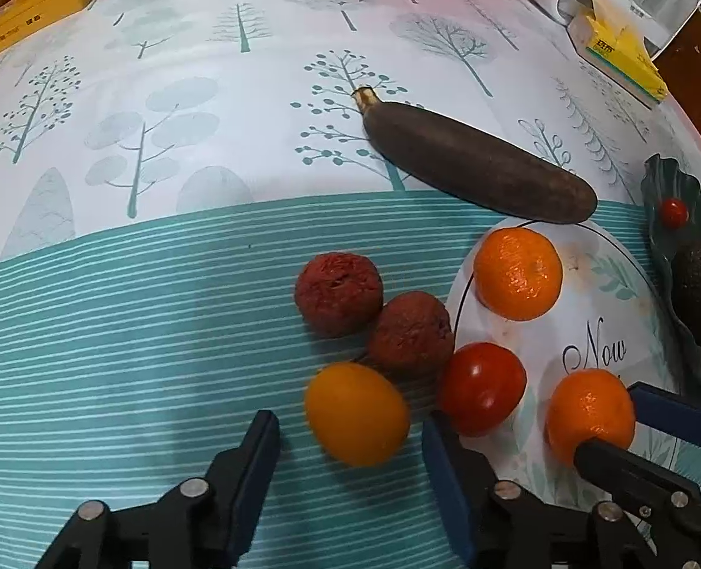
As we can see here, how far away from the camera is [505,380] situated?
11.5cm

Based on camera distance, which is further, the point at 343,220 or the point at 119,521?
the point at 343,220

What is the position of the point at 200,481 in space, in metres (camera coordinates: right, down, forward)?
(-0.036, 0.045, 0.070)

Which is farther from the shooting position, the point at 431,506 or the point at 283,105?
the point at 283,105

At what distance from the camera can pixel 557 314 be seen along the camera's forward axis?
160mm

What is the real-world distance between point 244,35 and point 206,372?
0.749ft

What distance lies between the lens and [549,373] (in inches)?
5.81

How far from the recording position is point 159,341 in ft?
0.408

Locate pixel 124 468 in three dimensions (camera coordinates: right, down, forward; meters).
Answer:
(-0.086, 0.067, 0.104)

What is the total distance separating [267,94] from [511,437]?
213mm

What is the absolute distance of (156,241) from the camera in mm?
139

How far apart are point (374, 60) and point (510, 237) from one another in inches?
6.33

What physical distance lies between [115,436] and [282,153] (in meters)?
0.145

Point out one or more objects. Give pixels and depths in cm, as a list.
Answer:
- small yellow-orange fruit (357, 412): 10.1 cm

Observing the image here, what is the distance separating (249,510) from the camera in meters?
0.072

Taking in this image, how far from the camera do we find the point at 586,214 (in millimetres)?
168

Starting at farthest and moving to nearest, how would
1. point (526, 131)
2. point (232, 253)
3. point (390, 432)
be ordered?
point (526, 131), point (232, 253), point (390, 432)

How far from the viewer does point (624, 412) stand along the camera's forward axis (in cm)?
10.9
